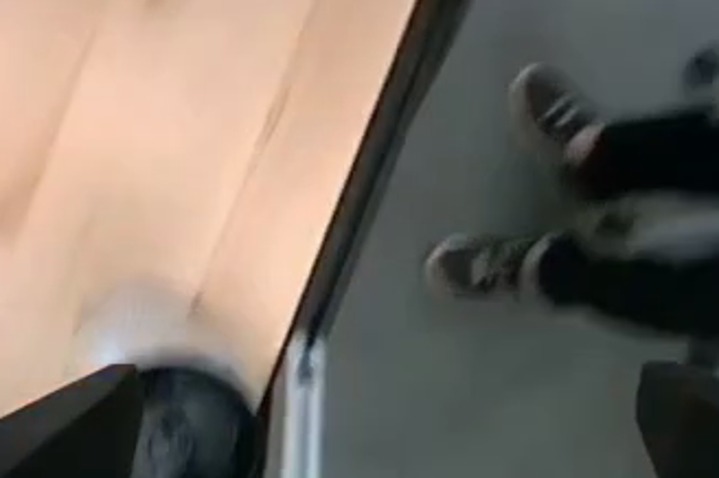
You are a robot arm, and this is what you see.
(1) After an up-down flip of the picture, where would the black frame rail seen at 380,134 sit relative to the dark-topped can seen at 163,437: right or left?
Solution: Right.
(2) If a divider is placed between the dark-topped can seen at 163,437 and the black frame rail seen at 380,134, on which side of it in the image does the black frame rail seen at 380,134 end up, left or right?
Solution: Right.
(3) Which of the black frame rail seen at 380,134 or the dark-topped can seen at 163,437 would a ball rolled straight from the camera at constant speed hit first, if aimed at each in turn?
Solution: The dark-topped can.
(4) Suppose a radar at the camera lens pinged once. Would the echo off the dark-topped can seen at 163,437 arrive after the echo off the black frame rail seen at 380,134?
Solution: No.
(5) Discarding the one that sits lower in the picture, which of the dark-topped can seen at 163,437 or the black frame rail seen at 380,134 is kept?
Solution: The black frame rail.
